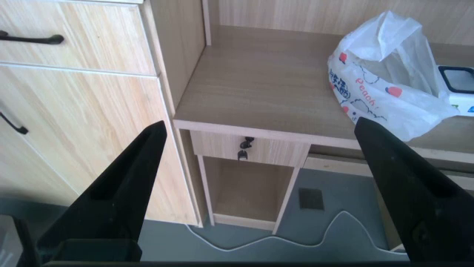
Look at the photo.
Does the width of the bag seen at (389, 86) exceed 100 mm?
Yes.

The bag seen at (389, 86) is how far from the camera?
18.4 in.

